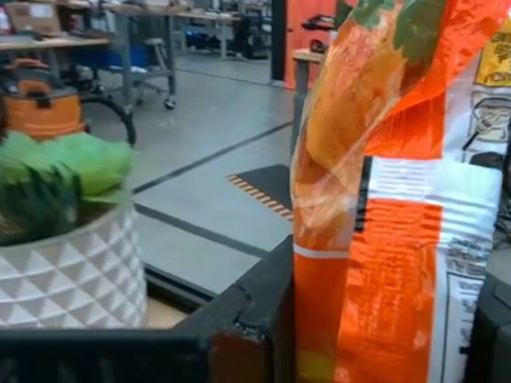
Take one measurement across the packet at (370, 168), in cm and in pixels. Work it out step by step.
Physical size ~ 4.1 cm
Opposite edges: (294, 155), (499, 192)
Apparent size = sqrt((499 - 294)**2 + (192 - 155)**2) = 208 px
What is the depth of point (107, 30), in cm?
336.4
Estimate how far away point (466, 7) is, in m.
0.069
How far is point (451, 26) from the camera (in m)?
0.069
